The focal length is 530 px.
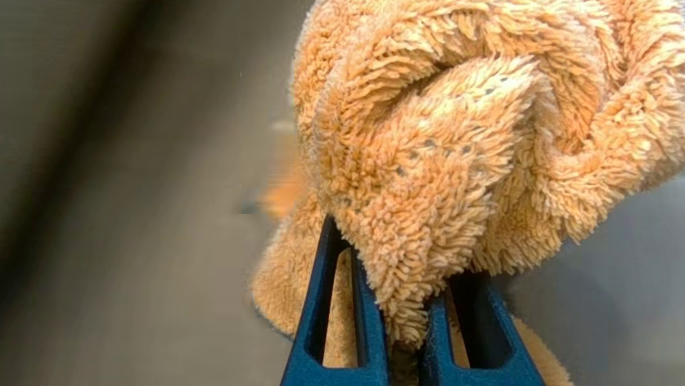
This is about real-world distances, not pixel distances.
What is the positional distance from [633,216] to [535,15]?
114 millimetres

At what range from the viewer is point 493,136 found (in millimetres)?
93

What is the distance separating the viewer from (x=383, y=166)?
0.098 metres

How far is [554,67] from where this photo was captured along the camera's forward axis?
3.85 inches

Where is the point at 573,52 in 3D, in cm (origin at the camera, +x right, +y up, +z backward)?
(4.2, 2.5, -9.7)

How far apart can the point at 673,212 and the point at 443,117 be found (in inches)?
4.77

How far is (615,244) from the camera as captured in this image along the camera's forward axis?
185 millimetres

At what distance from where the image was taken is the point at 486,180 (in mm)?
94

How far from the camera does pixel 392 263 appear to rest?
0.095 metres

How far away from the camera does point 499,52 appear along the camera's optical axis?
0.324 feet

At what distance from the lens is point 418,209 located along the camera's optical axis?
0.096m

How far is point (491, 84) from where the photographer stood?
9.5cm

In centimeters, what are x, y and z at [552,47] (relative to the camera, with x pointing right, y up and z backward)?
(3.8, 2.6, -9.7)

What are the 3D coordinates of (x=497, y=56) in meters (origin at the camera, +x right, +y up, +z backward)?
(0.029, 0.025, -0.099)
